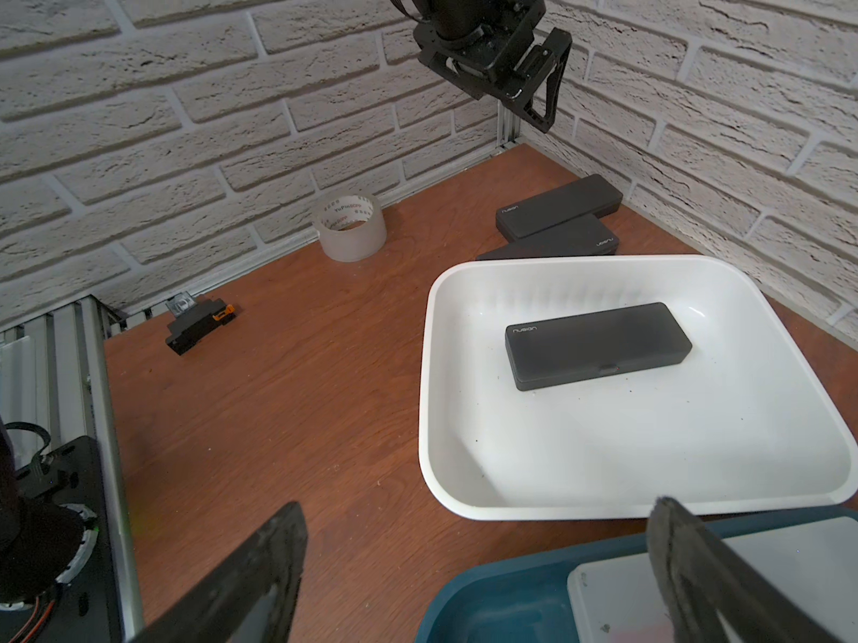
would 20 centimeters of forward travel leave the gripper short of the blue tray located at (x=504, y=601)
Reply YES or NO.
NO
Report the horizontal and vertical correction that brings the gripper in line with the blue tray located at (x=504, y=601).
Right: 2 centimeters and down: 22 centimeters
